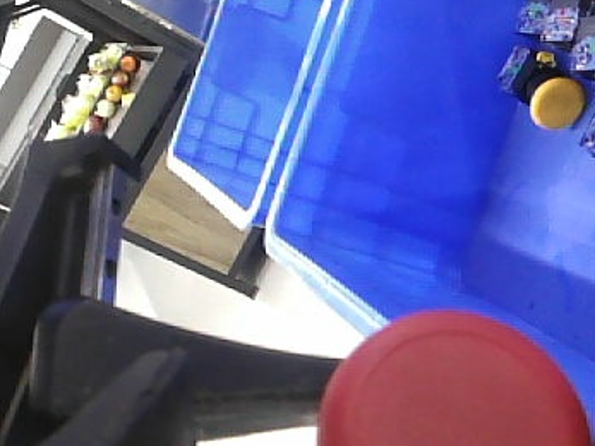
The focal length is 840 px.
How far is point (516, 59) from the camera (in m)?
0.594
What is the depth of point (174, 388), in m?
0.106
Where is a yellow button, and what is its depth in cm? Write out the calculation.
Location: (559, 100)
Edge pixels: (530, 103), (585, 103)
Span in the image = 585 − 530 = 55 px
Real span ≈ 3.5 cm
Depth = focal length × real span ÷ span in the image = 840 × 3.5 ÷ 55 = 53.5 cm
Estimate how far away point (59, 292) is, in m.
0.164
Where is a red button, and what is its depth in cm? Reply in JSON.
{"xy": [456, 441], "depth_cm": 9.7}
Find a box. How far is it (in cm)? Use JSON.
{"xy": [426, 198], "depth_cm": 61.2}
